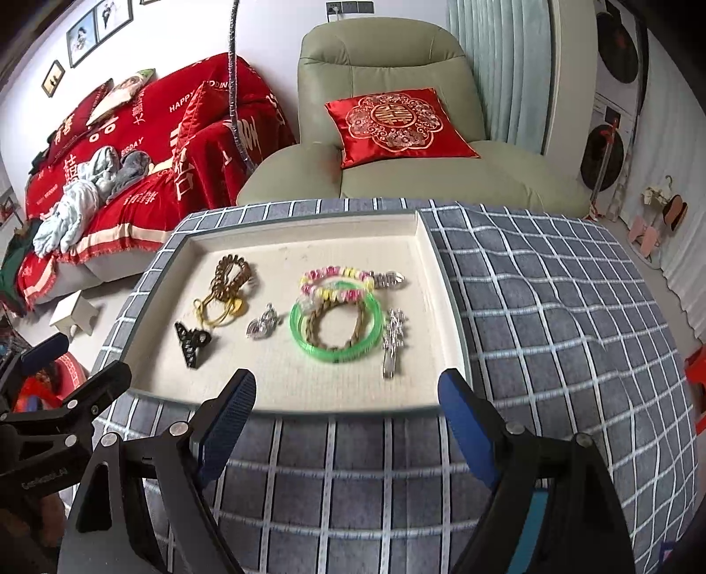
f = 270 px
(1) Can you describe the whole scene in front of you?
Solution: A shallow tray holding bracelets, a bangle and small hair clips or trinkets sits on a table covered with a checked cloth, with my gripper's jaws in the foreground. Behind the table is a green armchair with a red cushion, and to the left a sofa is draped in a red cover with clothes lying on it. Stacked laundry machines and pale curtains are visible on the right.
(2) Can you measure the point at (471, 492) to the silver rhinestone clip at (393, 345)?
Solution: In the real scene, the point at (471, 492) and the silver rhinestone clip at (393, 345) are separated by 5.0 inches, point to point.
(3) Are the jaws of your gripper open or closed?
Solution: Open
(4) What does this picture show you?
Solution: It shows a tray of jewellery and small accessories on a cloth-covered table in a living room, seen from just behind a gripper.
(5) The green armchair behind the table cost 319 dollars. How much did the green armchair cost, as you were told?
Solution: 319 dollars
